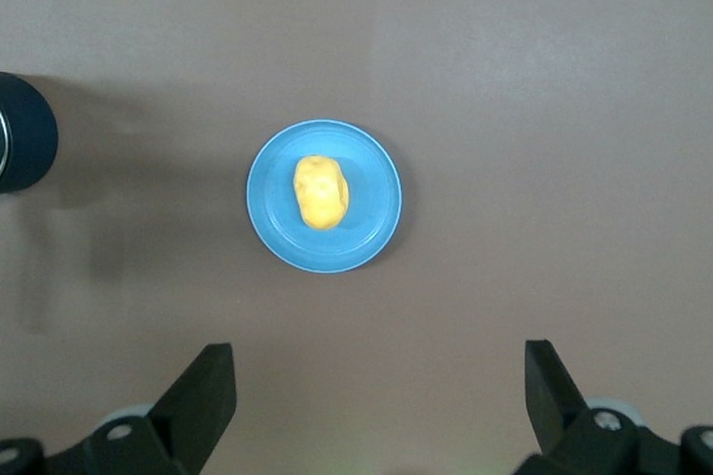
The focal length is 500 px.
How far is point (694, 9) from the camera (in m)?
0.61
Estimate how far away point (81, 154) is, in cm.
65.8
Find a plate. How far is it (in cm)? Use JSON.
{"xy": [373, 219], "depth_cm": 64.7}
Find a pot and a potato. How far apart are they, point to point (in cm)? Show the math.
Pot: pixel (19, 132), depth ≈ 57.5 cm
Potato: pixel (319, 190), depth ≈ 59.3 cm
Offset in the image plane ≈ 35.6 cm
Depth offset = 59.3 − 57.5 = 1.8 cm
Distance = √(offset in the image plane² + depth offset²) = √(35.6² + 1.8²) = 35.6 cm
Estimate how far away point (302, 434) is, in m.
0.70
